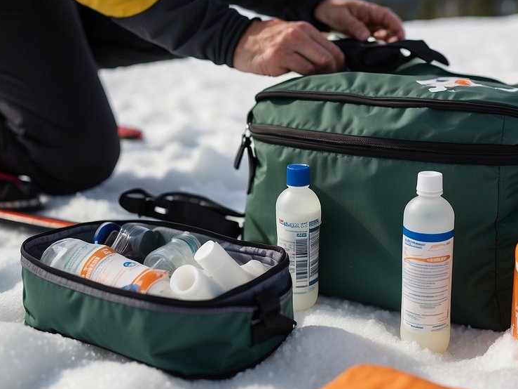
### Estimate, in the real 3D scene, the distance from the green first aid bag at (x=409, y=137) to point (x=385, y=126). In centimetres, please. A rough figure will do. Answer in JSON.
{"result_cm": 3}

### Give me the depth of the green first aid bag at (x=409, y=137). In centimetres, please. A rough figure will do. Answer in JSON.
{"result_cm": 83}

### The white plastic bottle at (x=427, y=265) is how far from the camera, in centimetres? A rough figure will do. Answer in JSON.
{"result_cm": 78}

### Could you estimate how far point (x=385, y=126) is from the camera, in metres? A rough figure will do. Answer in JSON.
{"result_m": 0.84}

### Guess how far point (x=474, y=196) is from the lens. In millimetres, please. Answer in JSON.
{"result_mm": 815}

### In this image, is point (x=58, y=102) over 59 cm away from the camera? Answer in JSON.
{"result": true}

